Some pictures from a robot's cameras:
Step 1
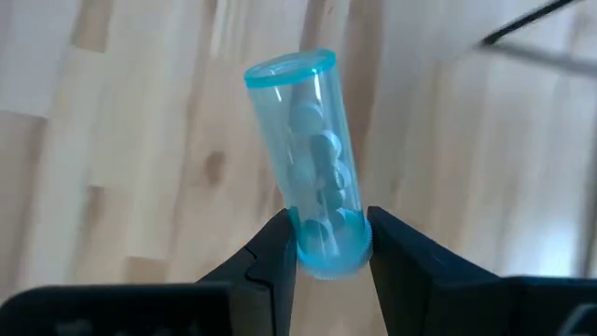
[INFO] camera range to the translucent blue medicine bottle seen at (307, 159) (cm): 8.2
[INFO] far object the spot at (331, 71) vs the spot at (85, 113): spot at (85, 113)
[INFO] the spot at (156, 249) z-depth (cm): 29.9
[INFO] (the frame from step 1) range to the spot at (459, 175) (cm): 34.4
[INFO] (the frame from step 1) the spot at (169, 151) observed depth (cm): 29.7
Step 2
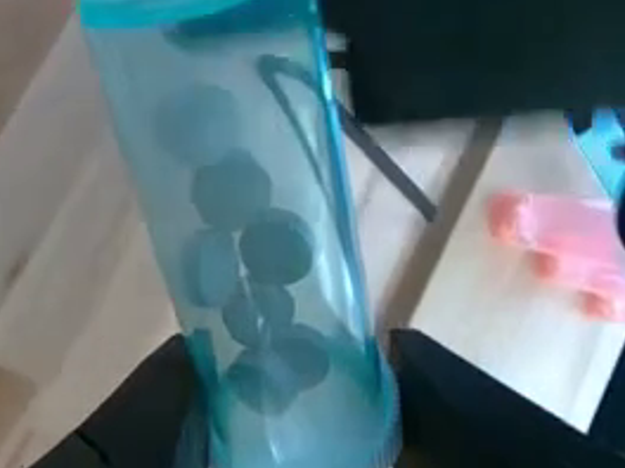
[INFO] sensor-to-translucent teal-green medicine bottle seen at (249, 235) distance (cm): 8.1
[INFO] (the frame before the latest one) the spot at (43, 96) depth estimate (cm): 27.8
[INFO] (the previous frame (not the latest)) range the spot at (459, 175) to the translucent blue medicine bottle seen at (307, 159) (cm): 31.7
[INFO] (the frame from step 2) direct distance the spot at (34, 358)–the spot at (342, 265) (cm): 30.5
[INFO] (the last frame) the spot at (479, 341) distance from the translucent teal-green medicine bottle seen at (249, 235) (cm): 28.2
